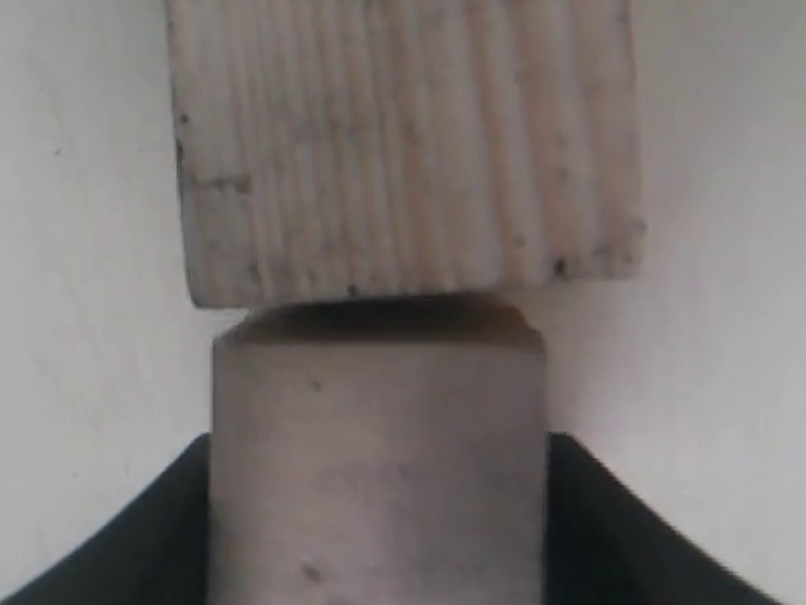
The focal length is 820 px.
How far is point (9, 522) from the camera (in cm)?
13.9
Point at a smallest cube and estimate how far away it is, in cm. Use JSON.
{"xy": [377, 489], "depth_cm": 9.1}
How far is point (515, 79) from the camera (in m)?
0.082
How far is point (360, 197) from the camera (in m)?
0.083
